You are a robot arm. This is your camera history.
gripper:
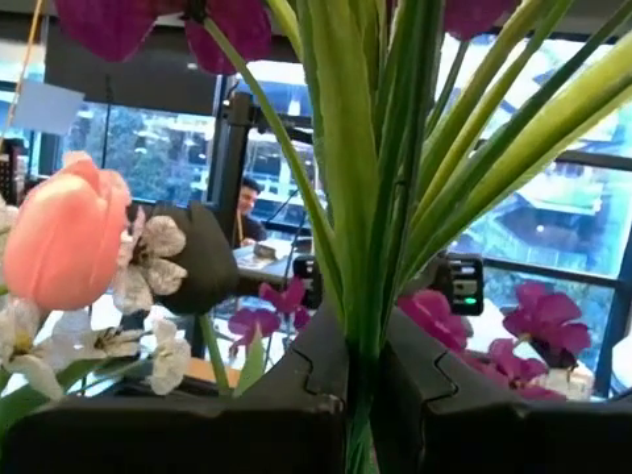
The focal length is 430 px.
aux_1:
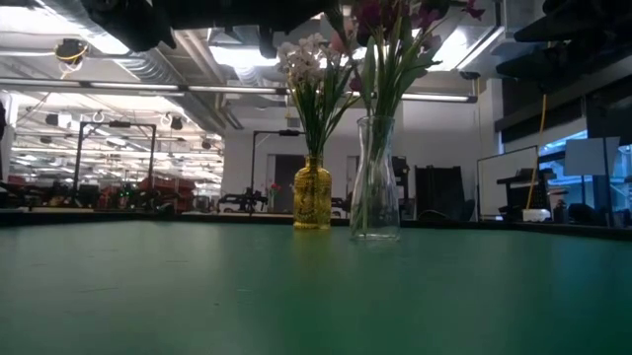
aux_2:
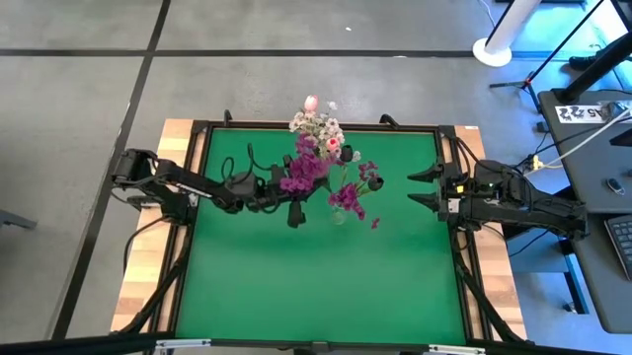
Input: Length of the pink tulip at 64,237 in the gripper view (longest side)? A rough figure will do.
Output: 48 millimetres
